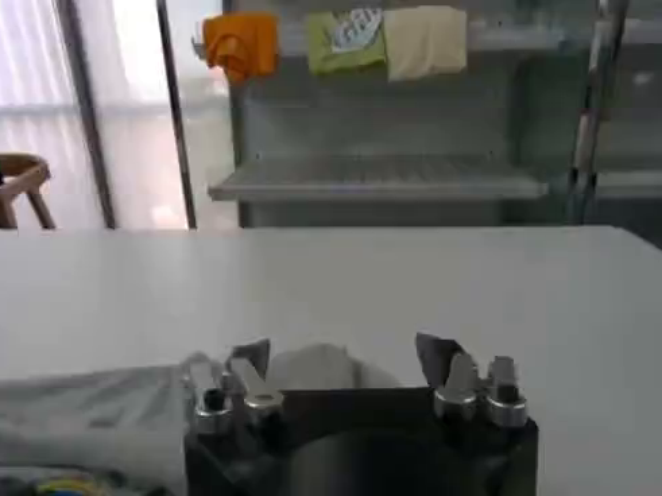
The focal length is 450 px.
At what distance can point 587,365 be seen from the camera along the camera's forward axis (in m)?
0.341

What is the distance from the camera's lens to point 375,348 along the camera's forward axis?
0.371 m

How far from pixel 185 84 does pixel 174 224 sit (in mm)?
601

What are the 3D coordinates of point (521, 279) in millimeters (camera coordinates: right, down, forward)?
(210, 35, 489)

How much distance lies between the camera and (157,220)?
1.935m

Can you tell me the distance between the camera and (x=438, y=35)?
3.437ft

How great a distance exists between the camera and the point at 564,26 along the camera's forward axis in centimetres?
106.2

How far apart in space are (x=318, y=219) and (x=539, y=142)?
75.1 cm

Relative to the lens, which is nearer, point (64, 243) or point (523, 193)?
point (64, 243)

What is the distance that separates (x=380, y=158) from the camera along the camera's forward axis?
148.1 cm

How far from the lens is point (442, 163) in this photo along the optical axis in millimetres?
1394

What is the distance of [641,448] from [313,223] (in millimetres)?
1360

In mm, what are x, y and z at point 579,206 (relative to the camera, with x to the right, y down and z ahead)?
(587, -97, 1047)

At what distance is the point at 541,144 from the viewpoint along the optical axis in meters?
1.370

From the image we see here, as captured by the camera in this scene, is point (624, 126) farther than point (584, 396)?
Yes

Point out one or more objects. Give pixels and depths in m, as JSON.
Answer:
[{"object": "grey cloth", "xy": [74, 405], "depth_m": 0.312}]

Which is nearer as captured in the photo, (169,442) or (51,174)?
(169,442)

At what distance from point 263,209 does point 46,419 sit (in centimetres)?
131.6
